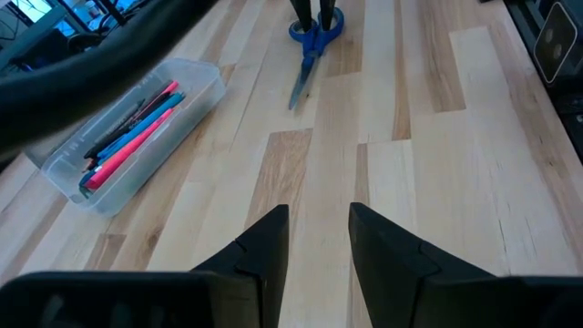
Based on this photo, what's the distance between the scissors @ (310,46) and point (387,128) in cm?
17.6 centimeters
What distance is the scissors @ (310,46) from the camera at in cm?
37.0 centimeters
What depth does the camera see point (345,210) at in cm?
22.3 centimeters
